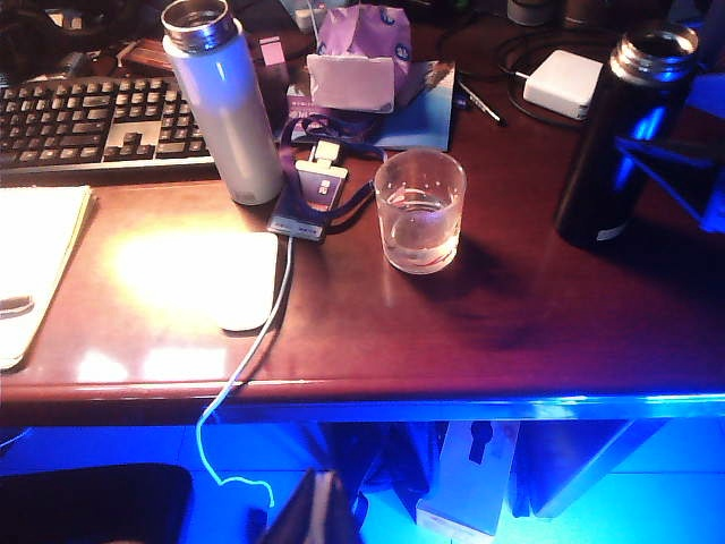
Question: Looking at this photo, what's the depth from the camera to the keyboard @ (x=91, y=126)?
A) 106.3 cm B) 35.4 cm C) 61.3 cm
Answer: C

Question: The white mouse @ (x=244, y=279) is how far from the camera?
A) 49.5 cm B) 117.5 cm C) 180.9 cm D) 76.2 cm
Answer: A

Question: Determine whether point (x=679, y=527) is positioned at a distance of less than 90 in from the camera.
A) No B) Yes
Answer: B

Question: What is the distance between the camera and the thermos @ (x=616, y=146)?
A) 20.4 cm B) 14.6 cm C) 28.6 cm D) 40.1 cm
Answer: D

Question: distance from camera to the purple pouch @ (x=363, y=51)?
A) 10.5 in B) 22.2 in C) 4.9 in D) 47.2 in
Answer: B

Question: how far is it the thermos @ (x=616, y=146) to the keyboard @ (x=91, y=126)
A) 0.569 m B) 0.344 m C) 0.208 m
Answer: A

